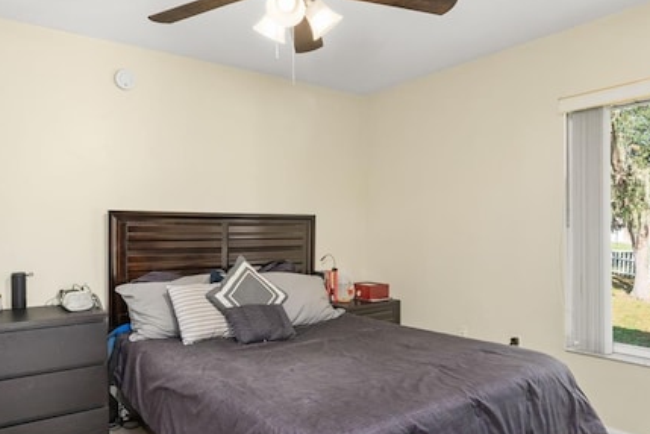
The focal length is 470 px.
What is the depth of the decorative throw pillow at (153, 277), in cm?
318.8
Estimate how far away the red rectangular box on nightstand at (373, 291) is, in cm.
404.7
